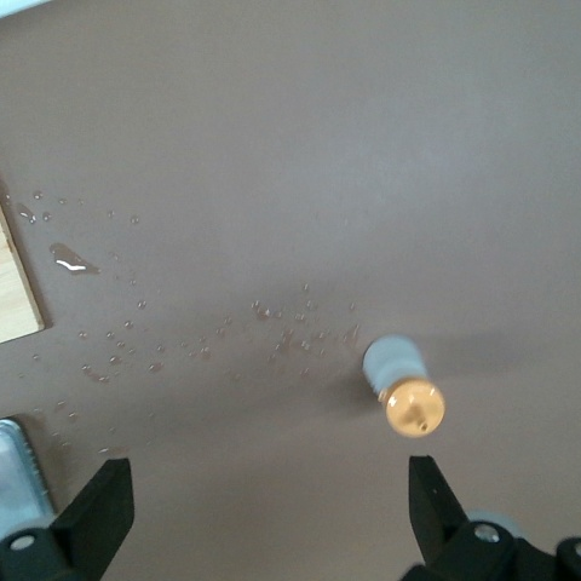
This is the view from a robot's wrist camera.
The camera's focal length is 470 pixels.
Query: How far forward of the tool tip is the bottle at (x=406, y=408), along the tool axis in inches? Tell me briefly.
Result: The bottle at (x=406, y=408) is 9.9 inches ahead.
Query: Give the horizontal offset in the image from the fingertips to the bottle at (x=406, y=408). Report lengths in inches. Tell me briefly.
Result: It's 4.2 inches to the right.
